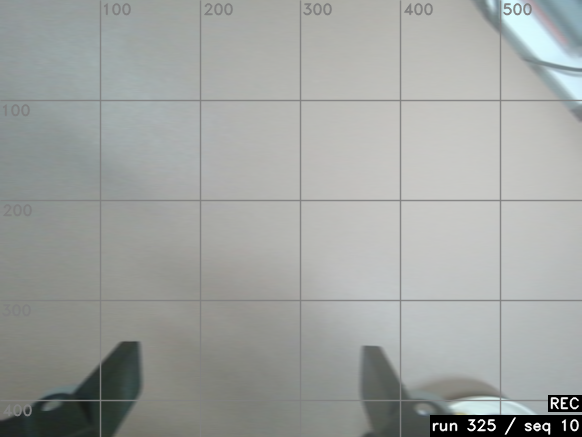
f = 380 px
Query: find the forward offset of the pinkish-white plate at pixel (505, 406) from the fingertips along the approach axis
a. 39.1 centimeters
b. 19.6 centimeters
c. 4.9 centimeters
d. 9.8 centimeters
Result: b
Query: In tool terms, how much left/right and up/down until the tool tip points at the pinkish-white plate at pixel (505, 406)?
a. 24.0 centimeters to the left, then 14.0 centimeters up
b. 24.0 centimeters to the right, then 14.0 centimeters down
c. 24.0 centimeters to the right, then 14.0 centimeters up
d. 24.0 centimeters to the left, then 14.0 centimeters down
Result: b
